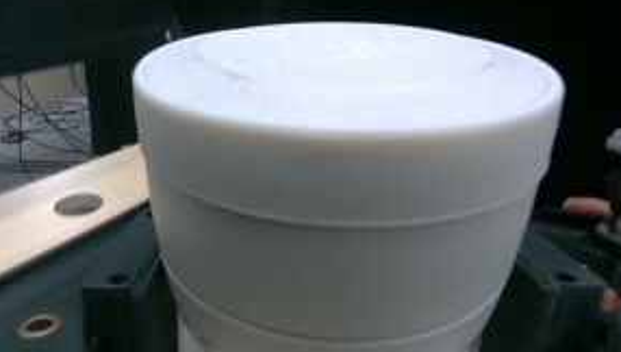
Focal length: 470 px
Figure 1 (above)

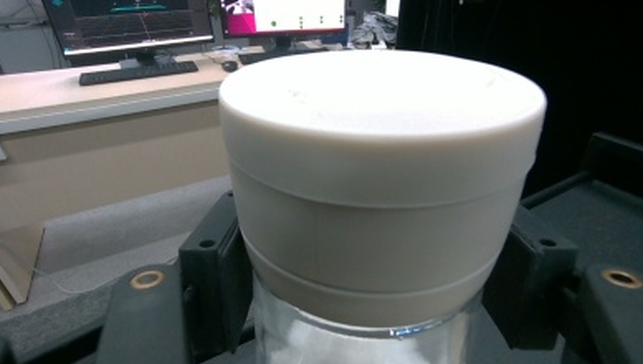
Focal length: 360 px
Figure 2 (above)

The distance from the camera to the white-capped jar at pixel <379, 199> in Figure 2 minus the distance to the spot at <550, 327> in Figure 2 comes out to -2.6 cm.
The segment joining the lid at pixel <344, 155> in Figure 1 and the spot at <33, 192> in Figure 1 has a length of 57.8 cm.
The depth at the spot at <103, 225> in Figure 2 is 196.3 cm.
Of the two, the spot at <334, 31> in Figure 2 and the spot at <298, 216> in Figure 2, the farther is the spot at <334, 31> in Figure 2.
